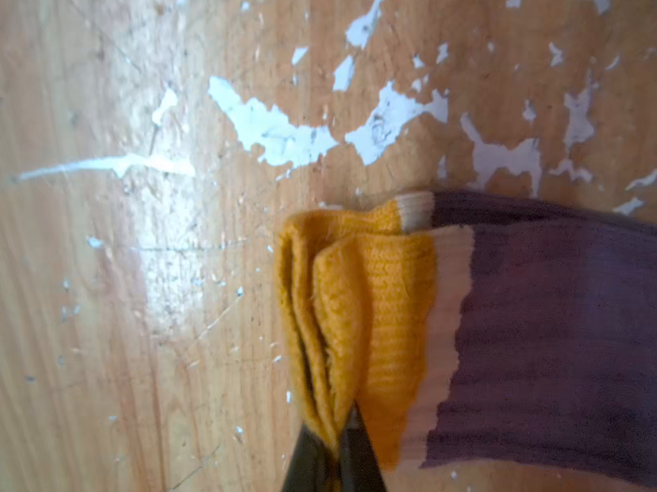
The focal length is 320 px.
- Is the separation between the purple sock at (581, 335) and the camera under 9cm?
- No
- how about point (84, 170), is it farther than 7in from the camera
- No
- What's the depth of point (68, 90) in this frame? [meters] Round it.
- 0.09m
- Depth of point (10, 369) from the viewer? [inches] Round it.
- 4in
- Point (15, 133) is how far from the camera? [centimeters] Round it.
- 9cm
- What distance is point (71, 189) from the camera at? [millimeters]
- 97mm
